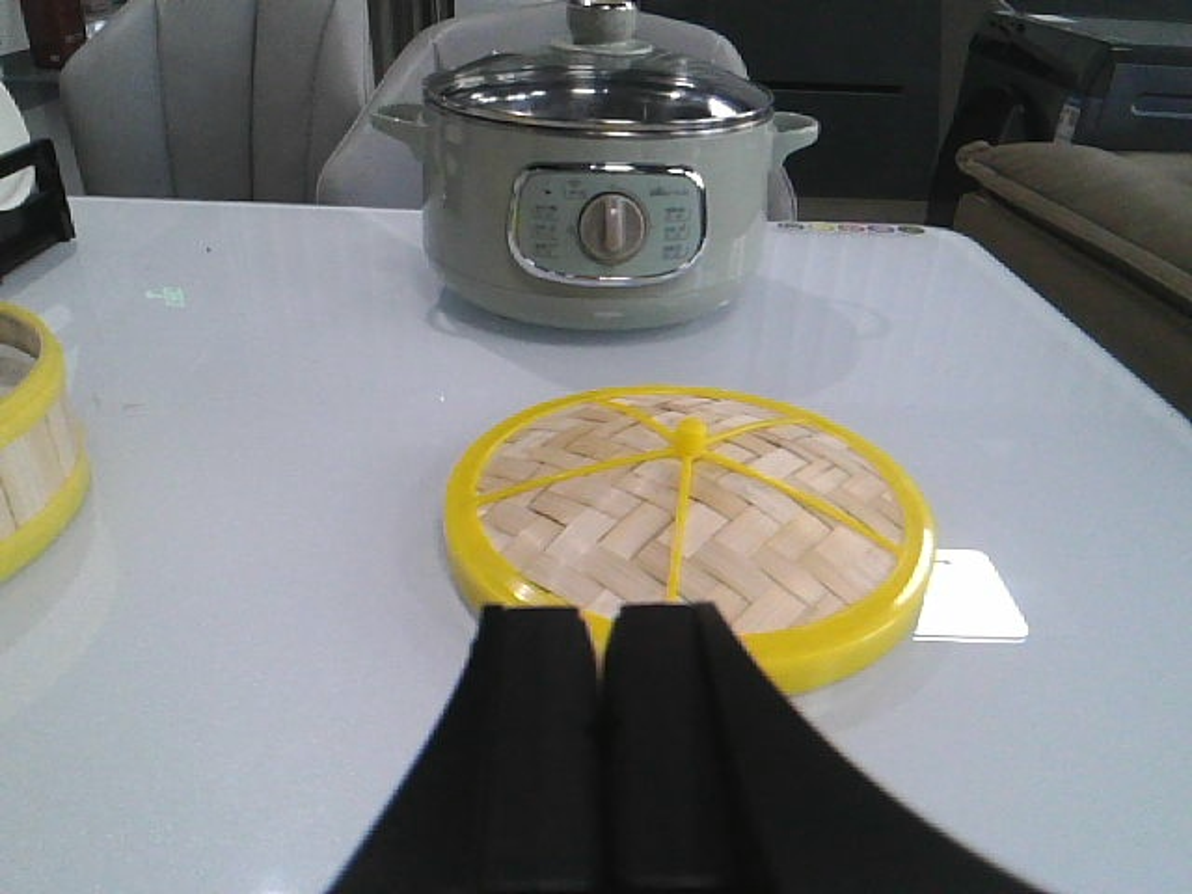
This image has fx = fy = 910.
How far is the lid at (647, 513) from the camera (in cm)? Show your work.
Real size ≈ 21.2 cm
Opposite edges: (457, 467), (926, 582)
Apparent size = √((926 − 457)² + (582 − 467)²) = 483 px
Distance = focal length × real size ÷ apparent size = 910 × 21.2 ÷ 483 = 39.9 cm
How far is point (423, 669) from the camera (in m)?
0.347
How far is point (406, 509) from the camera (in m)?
0.438
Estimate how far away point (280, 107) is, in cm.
144.3
